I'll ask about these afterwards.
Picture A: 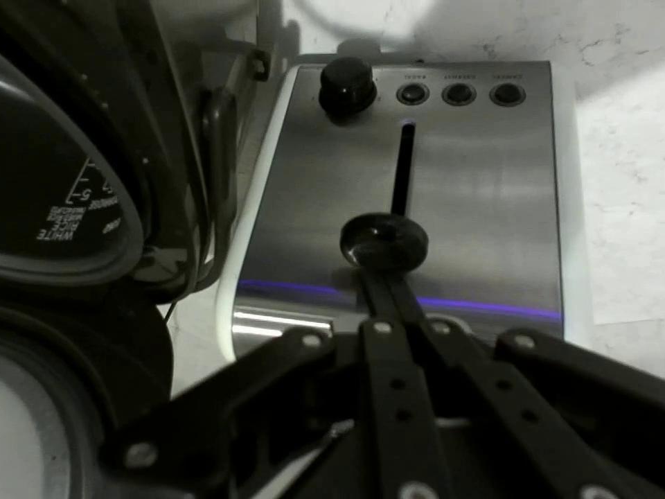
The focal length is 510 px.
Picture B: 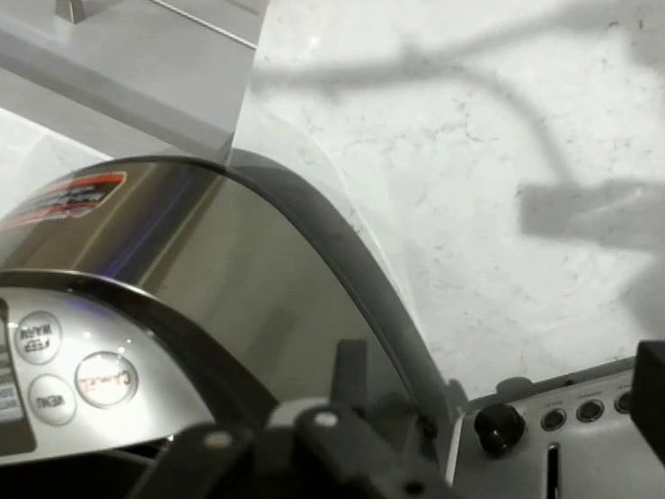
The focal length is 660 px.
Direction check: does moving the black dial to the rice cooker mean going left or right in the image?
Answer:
Left
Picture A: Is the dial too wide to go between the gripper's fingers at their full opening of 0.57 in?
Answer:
Yep
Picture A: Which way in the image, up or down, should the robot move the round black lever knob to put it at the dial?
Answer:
Up
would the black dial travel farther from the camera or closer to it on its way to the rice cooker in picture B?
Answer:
Closer
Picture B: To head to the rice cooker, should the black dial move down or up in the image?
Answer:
Up
